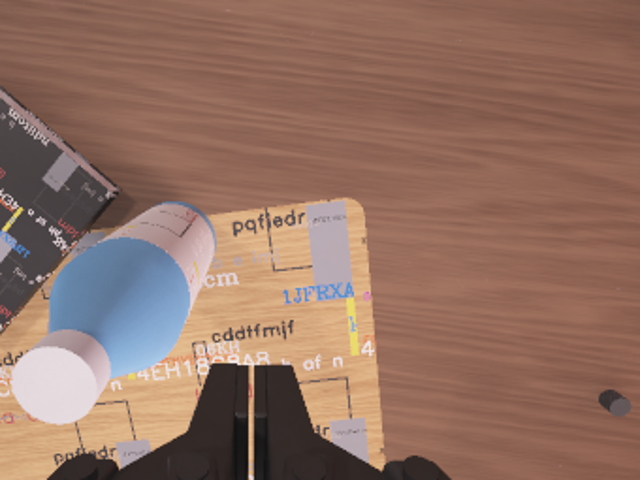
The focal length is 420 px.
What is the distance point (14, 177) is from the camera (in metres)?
0.282

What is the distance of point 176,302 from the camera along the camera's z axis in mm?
195

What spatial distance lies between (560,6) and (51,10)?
36.8 centimetres

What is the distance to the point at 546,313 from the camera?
388 mm

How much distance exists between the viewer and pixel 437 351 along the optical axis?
385 mm

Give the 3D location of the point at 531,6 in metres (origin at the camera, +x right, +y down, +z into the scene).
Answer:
(0.148, -0.168, 0.325)

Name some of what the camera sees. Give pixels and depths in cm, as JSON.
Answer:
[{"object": "cap", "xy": [614, 403], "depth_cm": 40.1}, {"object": "bottle", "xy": [115, 311], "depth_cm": 16.5}]

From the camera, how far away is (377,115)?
32.9 centimetres

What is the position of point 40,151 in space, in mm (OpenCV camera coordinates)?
(-205, -65, 280)

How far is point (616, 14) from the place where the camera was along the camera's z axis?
33.4 cm

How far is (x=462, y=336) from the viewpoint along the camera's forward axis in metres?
0.384

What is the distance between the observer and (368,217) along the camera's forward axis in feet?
1.141
